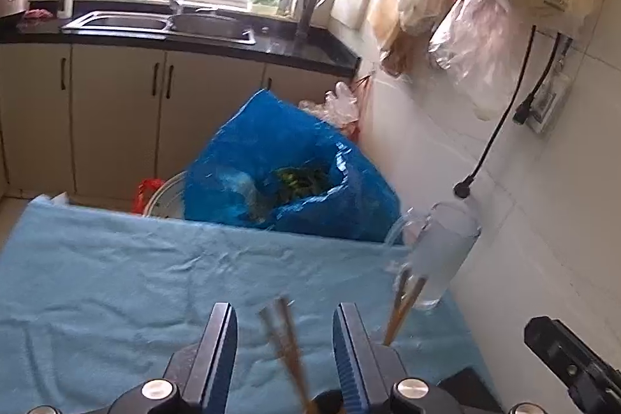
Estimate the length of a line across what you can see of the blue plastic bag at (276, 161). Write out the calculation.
Actual span ≈ 38.5 cm
Edge pixels: (201, 152), (379, 174)
Span in pixels = √((379 - 201)² + (174 - 152)²) = 179 px
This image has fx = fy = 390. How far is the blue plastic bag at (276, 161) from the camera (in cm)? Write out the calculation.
Distance = focal length × actual span / span in pixels = 390 × 38.5 / 179 = 83.9 cm
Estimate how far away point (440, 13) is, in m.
0.784
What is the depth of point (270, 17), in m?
1.733
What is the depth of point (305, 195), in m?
0.893
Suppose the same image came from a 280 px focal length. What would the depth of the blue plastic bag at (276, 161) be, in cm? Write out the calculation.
Distance = focal length × actual span / span in pixels = 280 × 38.5 / 179 = 60.2 cm
